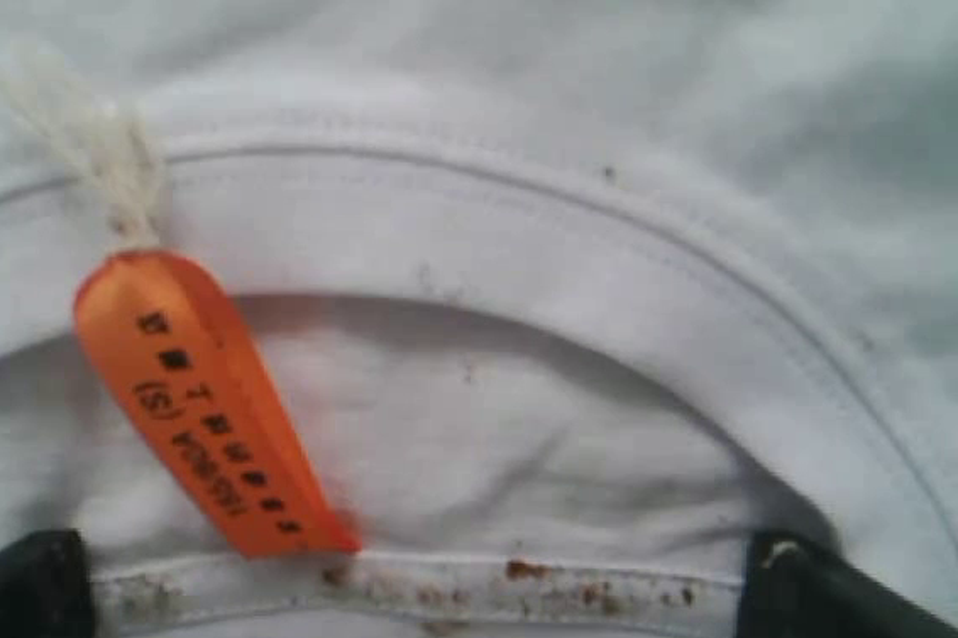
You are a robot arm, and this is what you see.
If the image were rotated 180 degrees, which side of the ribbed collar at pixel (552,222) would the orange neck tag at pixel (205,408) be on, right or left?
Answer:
right
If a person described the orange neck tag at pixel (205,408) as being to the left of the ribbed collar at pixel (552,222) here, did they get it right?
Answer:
yes
